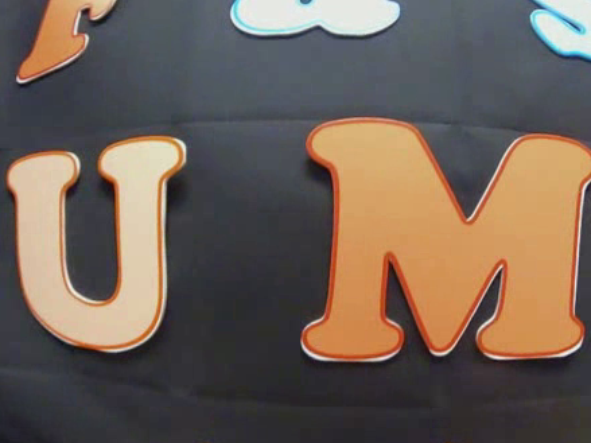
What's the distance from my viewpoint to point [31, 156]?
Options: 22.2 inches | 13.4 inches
22.2 inches
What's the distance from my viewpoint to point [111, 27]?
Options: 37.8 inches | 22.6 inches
22.6 inches
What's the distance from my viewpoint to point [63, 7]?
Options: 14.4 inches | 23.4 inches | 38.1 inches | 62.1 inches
23.4 inches
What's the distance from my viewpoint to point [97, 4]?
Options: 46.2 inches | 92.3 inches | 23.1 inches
23.1 inches
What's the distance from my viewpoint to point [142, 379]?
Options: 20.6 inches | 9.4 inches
20.6 inches
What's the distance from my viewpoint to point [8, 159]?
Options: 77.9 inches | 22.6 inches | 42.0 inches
22.6 inches
